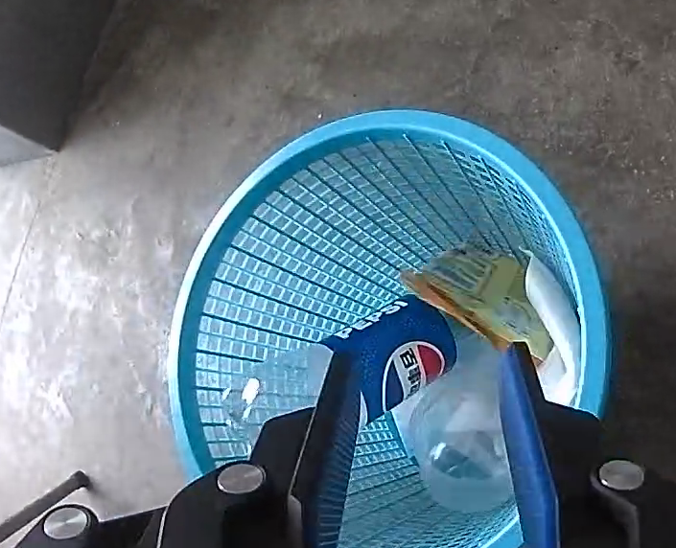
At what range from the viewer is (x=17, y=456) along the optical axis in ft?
2.765

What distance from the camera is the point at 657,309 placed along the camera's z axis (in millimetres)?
397

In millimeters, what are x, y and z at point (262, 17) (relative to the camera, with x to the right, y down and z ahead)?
(-109, -337, 732)

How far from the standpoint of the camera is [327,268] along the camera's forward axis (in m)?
0.413

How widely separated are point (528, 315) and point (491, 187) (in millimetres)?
93

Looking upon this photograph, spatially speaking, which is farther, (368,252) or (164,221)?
(164,221)

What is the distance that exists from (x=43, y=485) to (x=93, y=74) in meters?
0.698

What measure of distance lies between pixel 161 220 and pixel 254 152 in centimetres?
16.3

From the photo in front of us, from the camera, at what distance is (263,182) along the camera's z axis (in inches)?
13.69

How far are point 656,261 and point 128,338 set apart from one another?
0.607 meters

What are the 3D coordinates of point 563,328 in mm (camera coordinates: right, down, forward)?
(121, 31, 302)

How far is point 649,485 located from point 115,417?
2.401 feet

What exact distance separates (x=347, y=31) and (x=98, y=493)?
662 mm

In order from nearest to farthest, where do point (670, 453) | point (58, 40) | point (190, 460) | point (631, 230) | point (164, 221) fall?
point (190, 460)
point (670, 453)
point (631, 230)
point (164, 221)
point (58, 40)

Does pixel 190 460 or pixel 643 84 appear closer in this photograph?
pixel 190 460

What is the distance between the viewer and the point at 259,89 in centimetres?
69.5

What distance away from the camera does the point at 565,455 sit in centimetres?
8.6

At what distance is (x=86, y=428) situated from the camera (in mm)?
739

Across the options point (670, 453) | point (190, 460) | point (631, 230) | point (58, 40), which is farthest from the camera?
point (58, 40)

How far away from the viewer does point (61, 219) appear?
0.894 metres

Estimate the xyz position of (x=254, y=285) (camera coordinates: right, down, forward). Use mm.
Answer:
(-55, 8, 386)

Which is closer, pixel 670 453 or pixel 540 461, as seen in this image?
pixel 540 461

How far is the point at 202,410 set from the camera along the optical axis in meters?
0.352
